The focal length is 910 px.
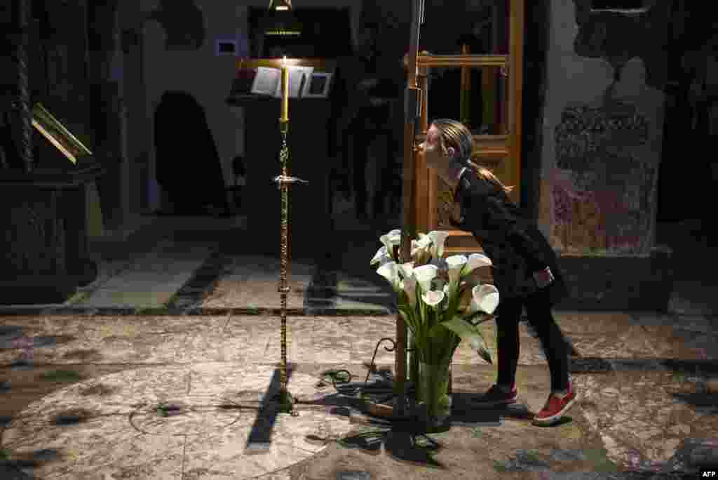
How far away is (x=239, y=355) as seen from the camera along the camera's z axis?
5156 mm

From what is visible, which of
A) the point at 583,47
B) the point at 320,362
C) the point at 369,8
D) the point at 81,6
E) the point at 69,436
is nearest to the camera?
the point at 69,436

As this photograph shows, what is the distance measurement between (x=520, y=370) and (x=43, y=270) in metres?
3.40

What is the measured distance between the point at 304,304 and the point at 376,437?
8.43ft

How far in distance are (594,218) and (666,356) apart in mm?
1299

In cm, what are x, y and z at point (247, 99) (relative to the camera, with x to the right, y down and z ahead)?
(-102, -129, 831)

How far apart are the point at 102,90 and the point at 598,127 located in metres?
5.49

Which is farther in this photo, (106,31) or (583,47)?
(106,31)

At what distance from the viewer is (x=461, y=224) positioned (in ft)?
13.7

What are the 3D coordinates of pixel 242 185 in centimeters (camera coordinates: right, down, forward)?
(-153, -71, 1188)

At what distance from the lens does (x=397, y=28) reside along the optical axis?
1122 cm

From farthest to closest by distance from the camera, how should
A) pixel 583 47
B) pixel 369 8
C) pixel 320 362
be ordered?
pixel 369 8
pixel 583 47
pixel 320 362

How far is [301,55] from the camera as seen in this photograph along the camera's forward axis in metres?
11.1

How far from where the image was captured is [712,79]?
33.6ft

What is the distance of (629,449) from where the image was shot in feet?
12.7

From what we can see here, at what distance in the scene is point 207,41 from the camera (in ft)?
37.7

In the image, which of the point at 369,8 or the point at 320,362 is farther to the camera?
the point at 369,8

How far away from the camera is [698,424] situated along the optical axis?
4184 millimetres

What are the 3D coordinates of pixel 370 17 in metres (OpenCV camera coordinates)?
(0.14, -2.78, 11.35)

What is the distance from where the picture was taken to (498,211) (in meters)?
4.05

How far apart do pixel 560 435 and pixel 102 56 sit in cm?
712

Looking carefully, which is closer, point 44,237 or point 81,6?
point 44,237

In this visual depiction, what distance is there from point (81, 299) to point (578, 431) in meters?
3.86
